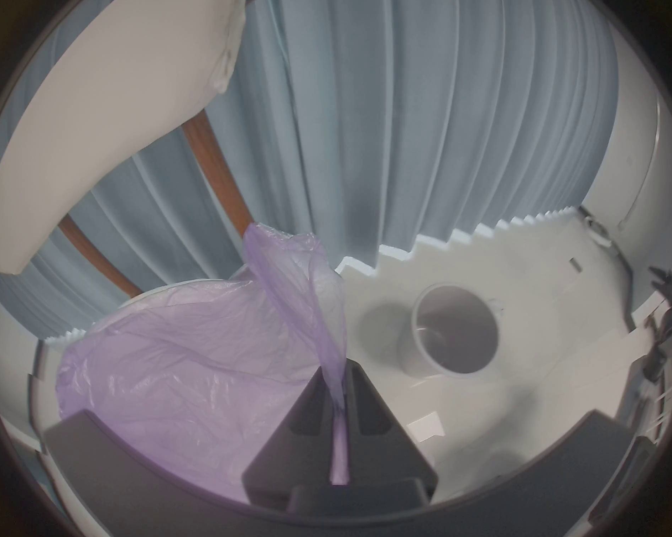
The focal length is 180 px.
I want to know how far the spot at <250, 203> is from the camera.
454 millimetres
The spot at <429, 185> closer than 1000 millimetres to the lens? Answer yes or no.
yes
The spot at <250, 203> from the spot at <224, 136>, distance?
186 millimetres
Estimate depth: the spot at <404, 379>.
492 millimetres
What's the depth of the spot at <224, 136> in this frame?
308 millimetres
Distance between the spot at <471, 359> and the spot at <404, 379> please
208 millimetres
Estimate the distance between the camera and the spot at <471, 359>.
375 millimetres
